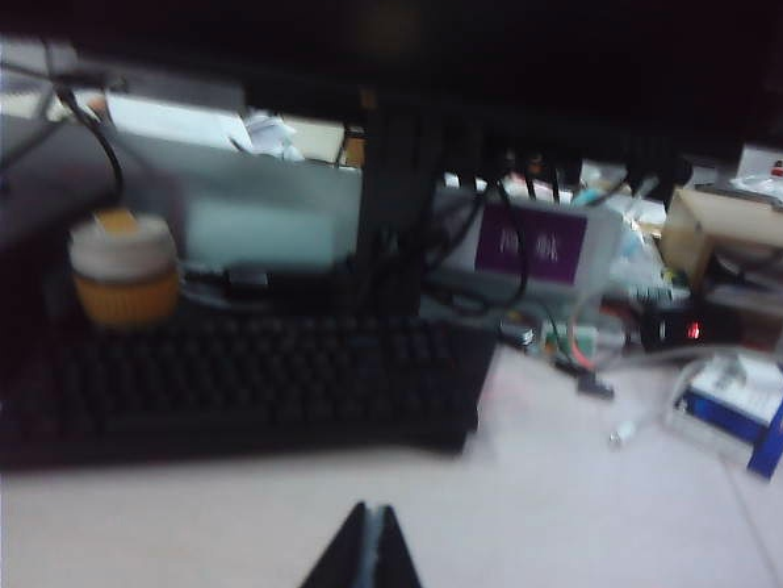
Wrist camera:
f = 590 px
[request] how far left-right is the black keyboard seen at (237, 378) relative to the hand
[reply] 15.3 cm left
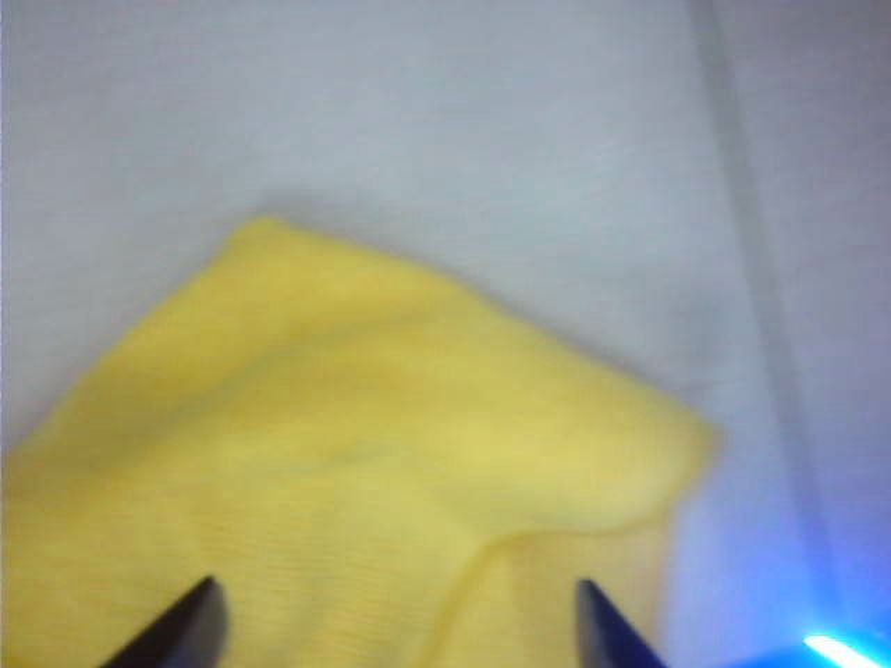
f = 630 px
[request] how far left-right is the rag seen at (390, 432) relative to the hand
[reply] 1.2 cm left
